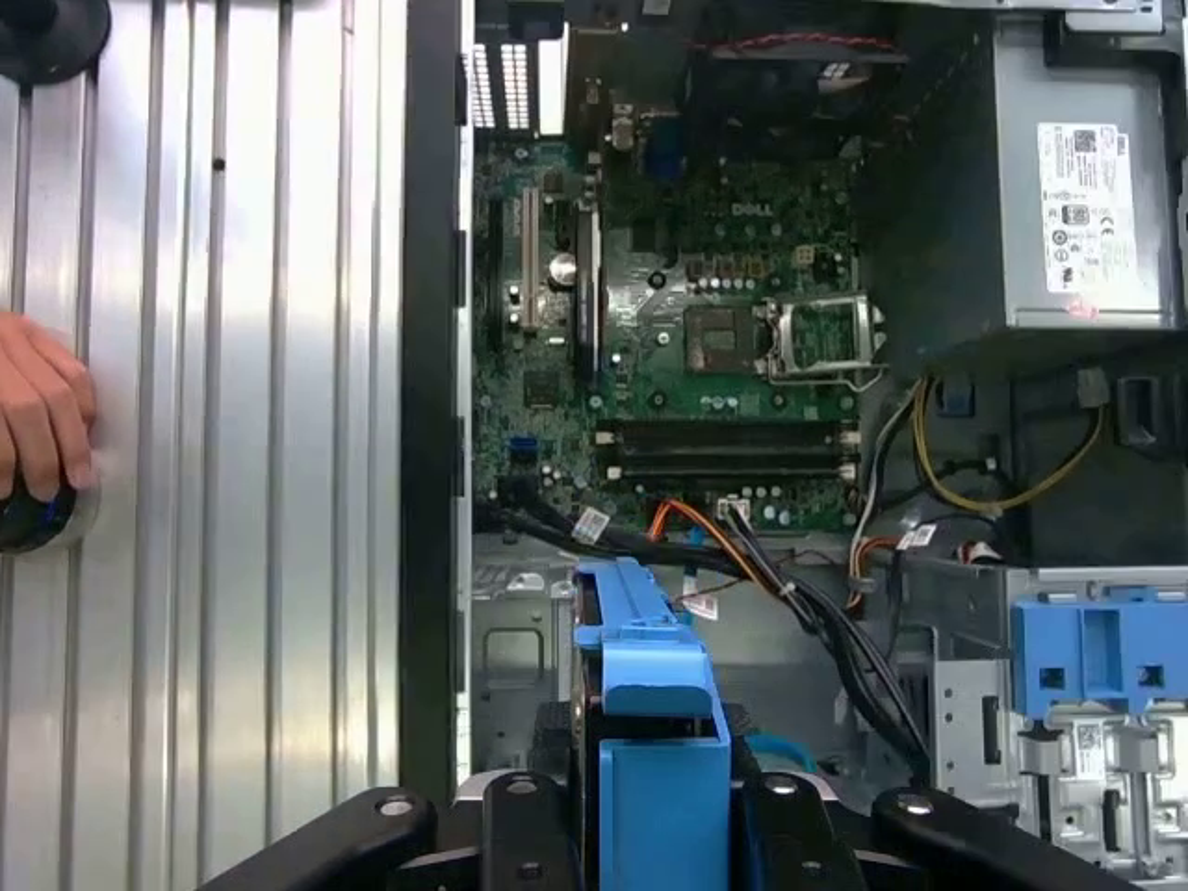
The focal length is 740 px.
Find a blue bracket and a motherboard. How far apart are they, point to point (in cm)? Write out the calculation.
Blue bracket: pixel (1110, 650), depth ≈ 30.3 cm
Motherboard: pixel (678, 335), depth ≈ 45.6 cm
Gap across the image ≈ 22.5 cm
Depth gap = 45.6 − 30.3 = 15.3 cm
Straight-line distance = √(gap across the image² + depth gap²) = √(22.5² + 15.3²) = 27.2 cm
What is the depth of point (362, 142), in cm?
47.1
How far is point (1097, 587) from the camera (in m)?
0.31
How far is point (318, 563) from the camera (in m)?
0.45
